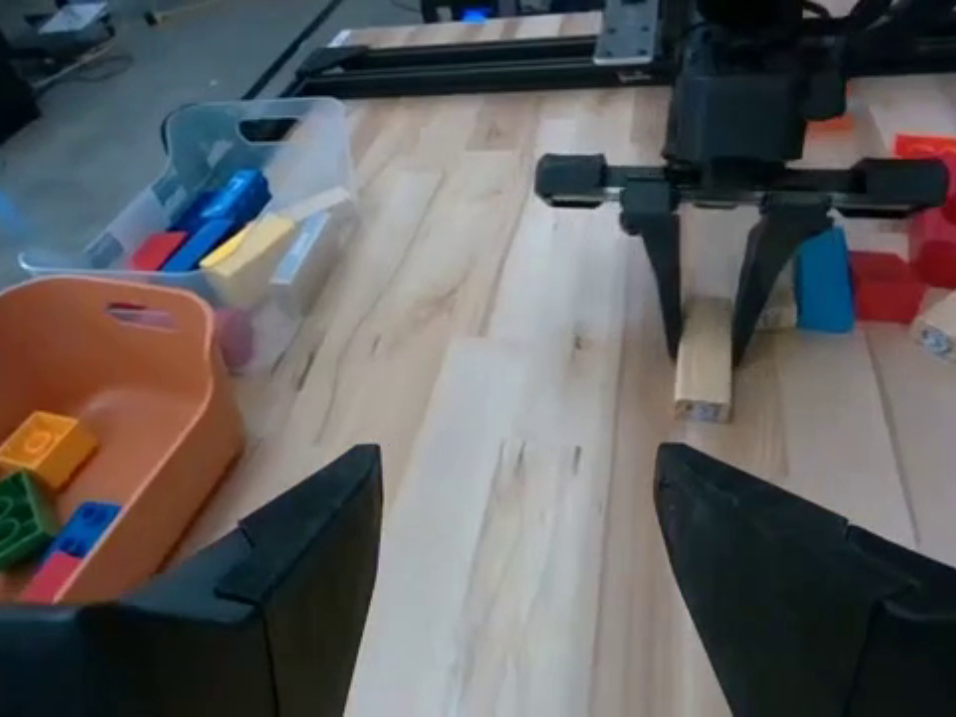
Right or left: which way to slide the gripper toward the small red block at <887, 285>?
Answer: Right.
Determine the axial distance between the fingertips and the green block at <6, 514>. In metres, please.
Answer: 0.162 m ahead.
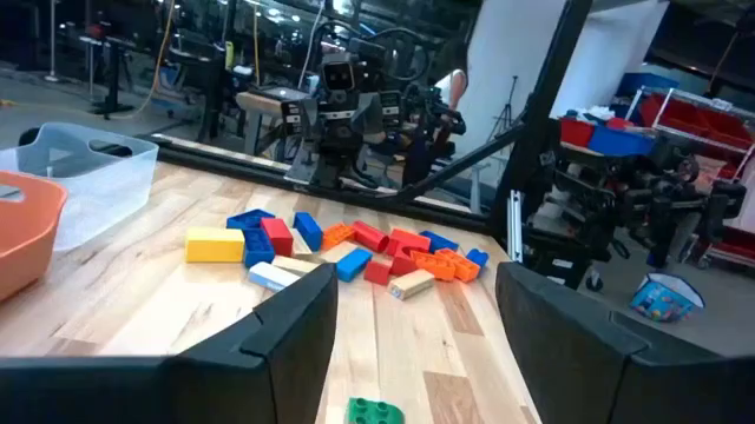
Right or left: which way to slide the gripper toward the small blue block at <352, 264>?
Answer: Left.
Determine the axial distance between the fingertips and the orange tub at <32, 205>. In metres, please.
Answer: 0.197 m ahead.
